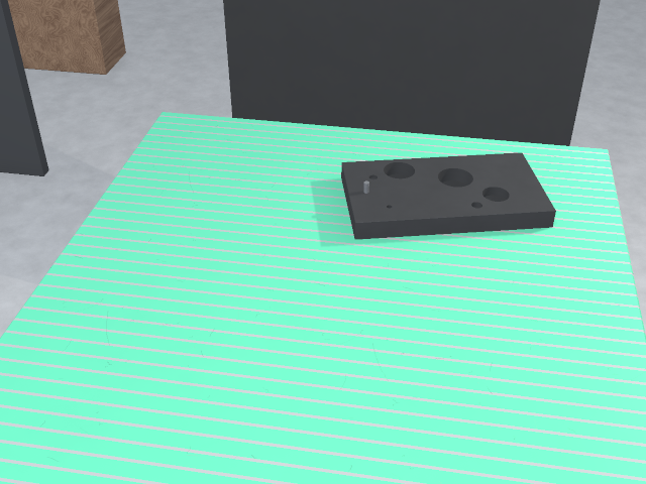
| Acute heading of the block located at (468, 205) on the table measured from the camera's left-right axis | 6° |
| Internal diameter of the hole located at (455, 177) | 4.0 cm |
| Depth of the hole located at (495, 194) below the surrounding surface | 1.1 cm |
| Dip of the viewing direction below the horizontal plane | 37° |
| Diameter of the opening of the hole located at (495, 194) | 3.0 cm |
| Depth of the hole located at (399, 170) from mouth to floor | 1.7 cm |
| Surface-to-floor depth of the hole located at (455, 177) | 1.7 cm |
